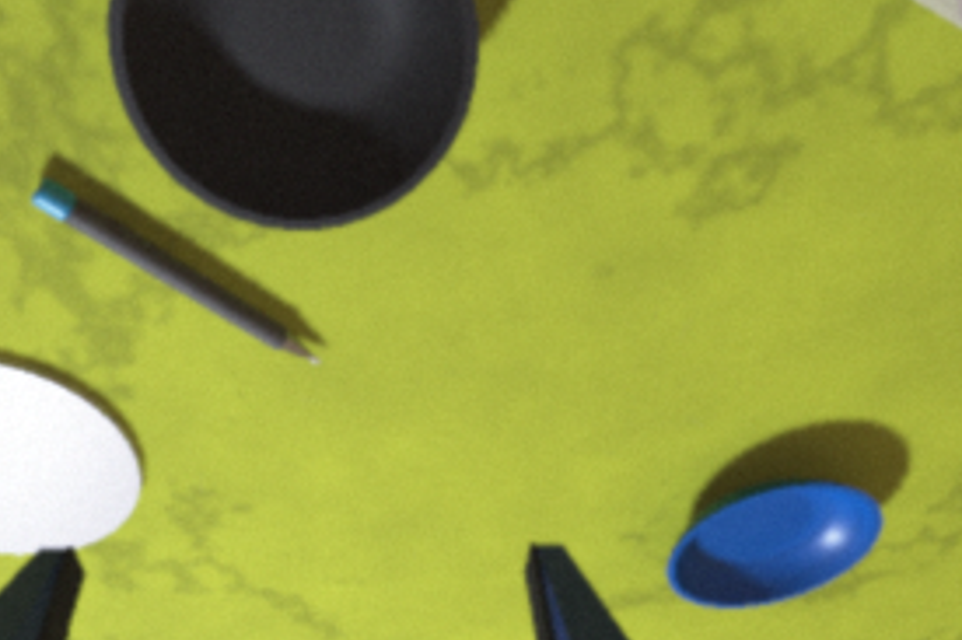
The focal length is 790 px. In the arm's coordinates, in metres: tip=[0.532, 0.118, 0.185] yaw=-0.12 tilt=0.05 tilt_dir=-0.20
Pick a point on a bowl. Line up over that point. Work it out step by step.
Bowl: at (292, 36)
Spot straight below the gripper: (304, 195)
Offset right in the picture ~ -0.001 m
Offset up in the picture ~ 0.034 m
Picture right, in the arm's axes = (cos(yaw), sin(yaw)) = (cos(-0.12), sin(-0.12)) = (0.993, -0.120)
Picture up, in the arm's axes = (-sin(yaw), cos(yaw)) = (0.120, 0.993)
Move = offset right * picture right + offset up * picture up = -0.001 * (0.993, -0.120) + 0.034 * (0.120, 0.993) = (0.003, 0.034) m
Goal = tip + move = (0.532, 0.118) + (0.003, 0.034) = (0.535, 0.152) m
Distance to move = sqrt(0.003**2 + 0.034**2) = 0.034 m
Lined up already (within 0.02 m)? 0.034 >= 0.02, so no
